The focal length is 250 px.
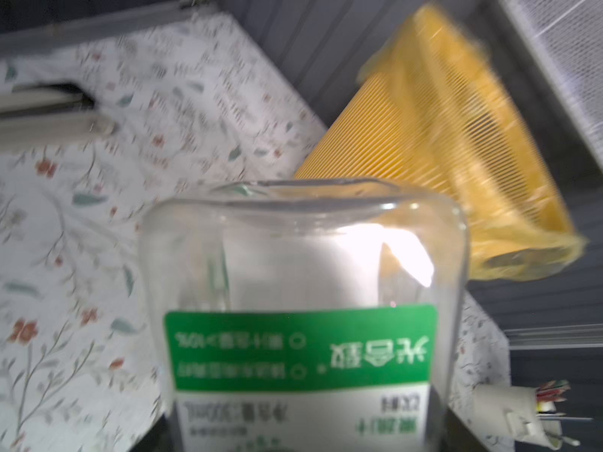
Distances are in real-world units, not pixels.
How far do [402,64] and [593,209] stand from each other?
0.554 meters

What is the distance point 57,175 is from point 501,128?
0.584 m

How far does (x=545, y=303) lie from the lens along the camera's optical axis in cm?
66.5

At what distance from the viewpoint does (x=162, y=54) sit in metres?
0.432

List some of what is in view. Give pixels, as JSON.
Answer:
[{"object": "green-label bottle", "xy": [305, 274]}]

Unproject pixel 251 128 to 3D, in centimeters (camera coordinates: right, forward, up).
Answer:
(-9.5, 48.2, 17.3)

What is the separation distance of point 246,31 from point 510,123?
0.559 meters

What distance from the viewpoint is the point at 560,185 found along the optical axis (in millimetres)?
487

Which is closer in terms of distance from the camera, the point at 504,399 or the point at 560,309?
the point at 504,399

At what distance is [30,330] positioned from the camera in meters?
0.245

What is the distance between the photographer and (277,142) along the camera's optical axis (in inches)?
19.95

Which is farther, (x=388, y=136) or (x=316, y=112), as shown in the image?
(x=316, y=112)

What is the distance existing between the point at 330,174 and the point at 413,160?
0.429 feet

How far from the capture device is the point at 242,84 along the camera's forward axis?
510mm

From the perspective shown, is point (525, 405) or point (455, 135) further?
point (525, 405)

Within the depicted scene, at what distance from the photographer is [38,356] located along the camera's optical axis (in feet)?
0.792

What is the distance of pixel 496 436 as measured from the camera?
1.812ft

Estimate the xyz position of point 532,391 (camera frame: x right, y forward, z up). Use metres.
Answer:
(0.460, 0.494, -0.307)
